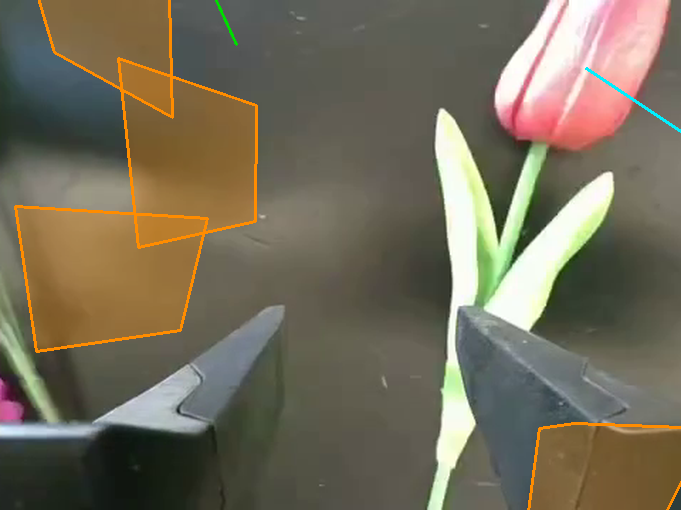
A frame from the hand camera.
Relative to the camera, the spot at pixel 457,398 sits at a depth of 16.5 cm.
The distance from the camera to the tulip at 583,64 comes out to 12.4 cm.
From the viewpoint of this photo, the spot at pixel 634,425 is 5.6 cm away.
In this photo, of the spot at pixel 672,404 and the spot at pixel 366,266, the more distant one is the spot at pixel 366,266.
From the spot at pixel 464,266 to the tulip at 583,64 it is 6.6 cm.
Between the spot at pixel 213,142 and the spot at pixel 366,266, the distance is 8.0 cm.
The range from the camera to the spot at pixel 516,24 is 14.8 cm.
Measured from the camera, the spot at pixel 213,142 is 18.6 cm away.
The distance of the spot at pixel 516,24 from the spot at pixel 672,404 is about 12.8 cm.
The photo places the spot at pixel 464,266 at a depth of 14.8 cm.
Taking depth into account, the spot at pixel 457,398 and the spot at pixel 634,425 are 11.3 cm apart.
